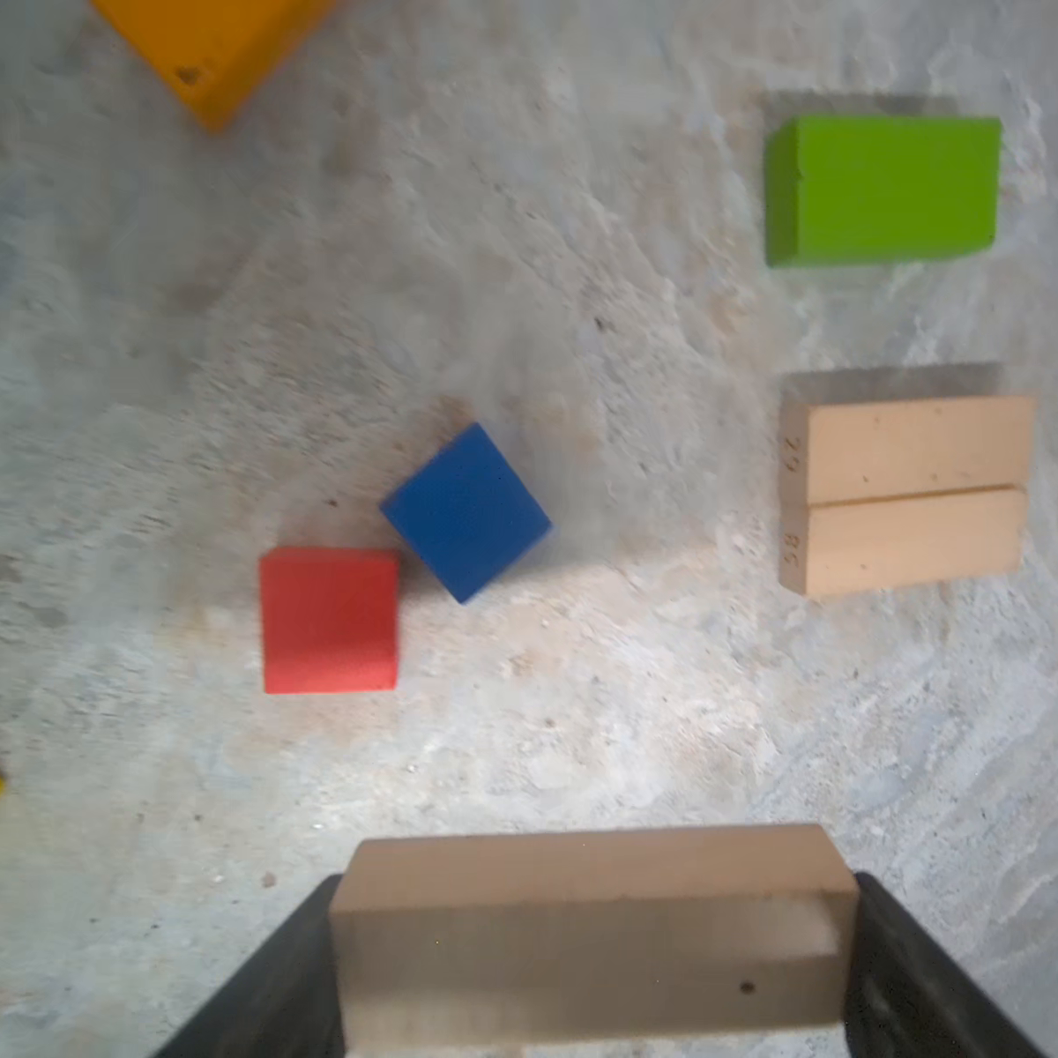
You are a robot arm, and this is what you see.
Query: Which of the two, the plain tan wooden bar or the blue wooden cube, is further from the camera?
Result: I'd go with the blue wooden cube.
Query: Edge to edge, how wide is the blue wooden cube in centimetres?
Result: About 2.9 centimeters, judging by the image.
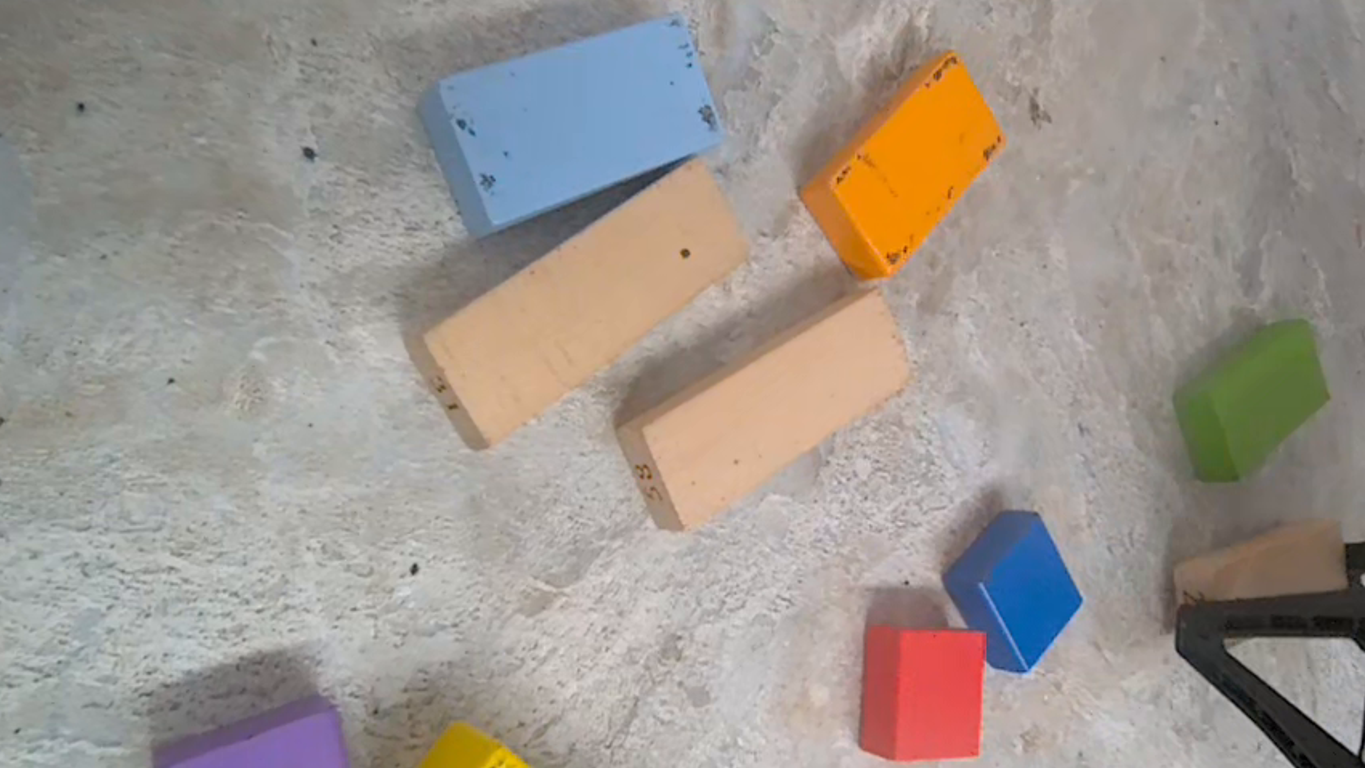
Query: Which of the two, the blue wooden cube seen at (x=1017, y=589) or the light-blue wooden brick seen at (x=576, y=124), is further from the camera?
Result: I'd go with the blue wooden cube.
Query: Edge to edge, how wide is the orange wooden brick seen at (x=905, y=164) in centimetres?
Result: About 3.1 centimeters, judging by the image.
